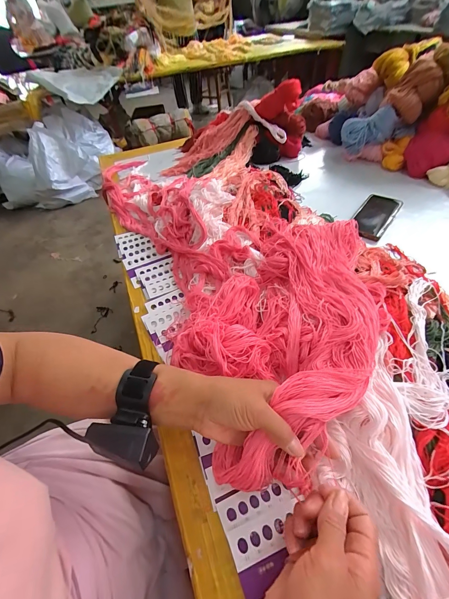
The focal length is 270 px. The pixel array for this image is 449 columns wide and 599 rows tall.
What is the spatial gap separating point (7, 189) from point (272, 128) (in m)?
2.306

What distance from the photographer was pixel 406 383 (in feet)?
1.045

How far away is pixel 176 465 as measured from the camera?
32.5 centimetres

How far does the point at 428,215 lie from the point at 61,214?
7.772 feet

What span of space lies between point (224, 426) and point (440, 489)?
0.221m

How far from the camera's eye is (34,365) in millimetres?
287

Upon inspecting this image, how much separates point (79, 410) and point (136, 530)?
0.153m

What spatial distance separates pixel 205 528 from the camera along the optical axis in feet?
0.930

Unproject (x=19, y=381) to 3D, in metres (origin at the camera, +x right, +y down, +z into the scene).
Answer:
(-0.216, 0.086, 0.287)

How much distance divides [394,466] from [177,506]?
23.2 cm

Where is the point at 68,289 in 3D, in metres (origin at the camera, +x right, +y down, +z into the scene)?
(-0.945, -0.063, 1.651)

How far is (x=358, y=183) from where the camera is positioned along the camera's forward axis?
0.718 m

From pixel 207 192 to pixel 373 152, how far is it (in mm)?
547

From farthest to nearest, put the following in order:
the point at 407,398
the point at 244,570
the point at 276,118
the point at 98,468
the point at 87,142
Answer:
1. the point at 87,142
2. the point at 276,118
3. the point at 98,468
4. the point at 407,398
5. the point at 244,570

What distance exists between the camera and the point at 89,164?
204.5 cm

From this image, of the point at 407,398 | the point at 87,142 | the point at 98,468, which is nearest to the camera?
the point at 407,398

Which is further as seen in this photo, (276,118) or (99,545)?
(276,118)

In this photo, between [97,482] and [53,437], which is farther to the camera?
[53,437]

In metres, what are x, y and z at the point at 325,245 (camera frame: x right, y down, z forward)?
(0.164, -0.089, 0.444)

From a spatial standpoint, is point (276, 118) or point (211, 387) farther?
point (276, 118)

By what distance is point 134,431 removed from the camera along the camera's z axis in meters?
0.266

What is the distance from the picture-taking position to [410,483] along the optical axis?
269 mm

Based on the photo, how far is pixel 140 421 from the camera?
27.8 cm
